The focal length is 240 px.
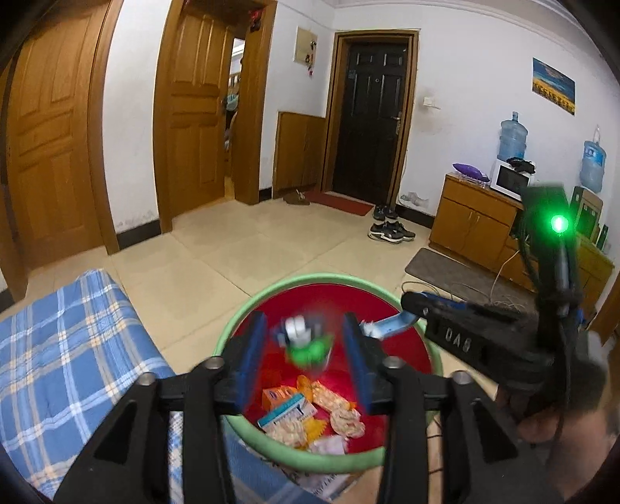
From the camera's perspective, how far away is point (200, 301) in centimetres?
100.7

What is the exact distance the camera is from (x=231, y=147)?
207.8 centimetres

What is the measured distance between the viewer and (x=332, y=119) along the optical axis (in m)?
2.414

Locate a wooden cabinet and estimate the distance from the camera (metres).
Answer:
(473,225), 1.396 metres

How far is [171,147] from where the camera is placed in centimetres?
153.0

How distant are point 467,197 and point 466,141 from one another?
716mm

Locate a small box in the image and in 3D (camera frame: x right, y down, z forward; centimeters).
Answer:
(295,411), at (-1.9, 24.2, 31.6)

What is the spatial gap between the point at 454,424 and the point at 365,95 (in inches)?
113.72

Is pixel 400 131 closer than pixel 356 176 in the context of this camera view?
Yes

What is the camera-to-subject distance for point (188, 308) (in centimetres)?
96.1

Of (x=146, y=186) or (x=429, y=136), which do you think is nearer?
(x=146, y=186)

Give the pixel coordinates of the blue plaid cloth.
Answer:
(58, 368)

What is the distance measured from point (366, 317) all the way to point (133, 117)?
163.8 centimetres

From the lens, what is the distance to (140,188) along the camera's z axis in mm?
1259

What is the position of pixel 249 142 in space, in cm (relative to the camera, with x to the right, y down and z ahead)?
(-51.4, -101.3, 191.6)

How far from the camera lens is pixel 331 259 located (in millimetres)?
1439

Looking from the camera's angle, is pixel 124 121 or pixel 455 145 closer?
pixel 124 121

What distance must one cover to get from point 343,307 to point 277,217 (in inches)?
66.63

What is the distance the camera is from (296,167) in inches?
94.70

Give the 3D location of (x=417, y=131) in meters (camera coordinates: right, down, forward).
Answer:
(1.060, -1.192, 1.884)
